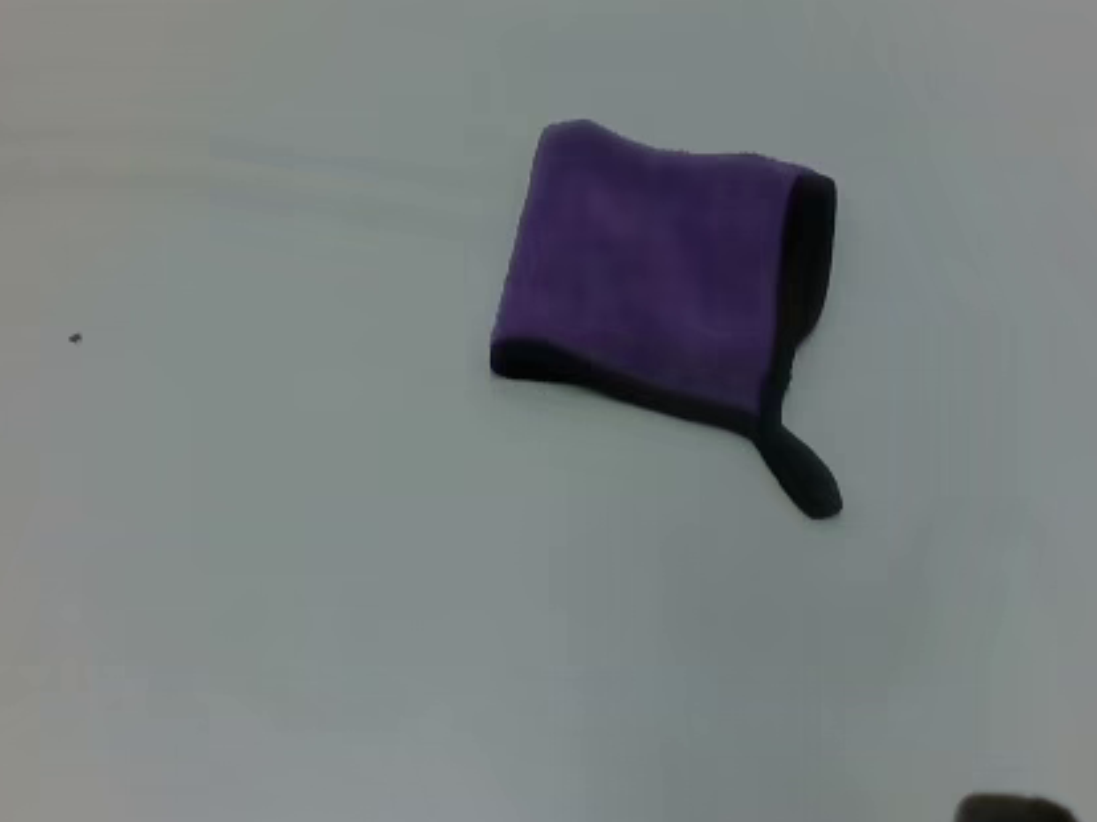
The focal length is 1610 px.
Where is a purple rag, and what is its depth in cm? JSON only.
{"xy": [669, 274], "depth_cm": 58.6}
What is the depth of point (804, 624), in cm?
53.4
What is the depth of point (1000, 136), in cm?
65.4
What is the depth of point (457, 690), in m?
0.520
